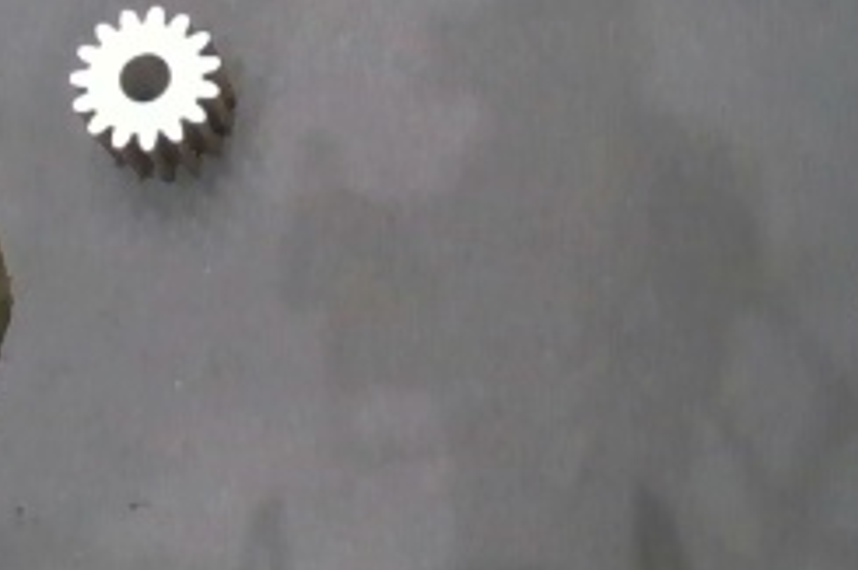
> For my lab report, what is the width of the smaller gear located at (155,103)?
45 millimeters
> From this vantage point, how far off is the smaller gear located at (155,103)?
311 millimeters
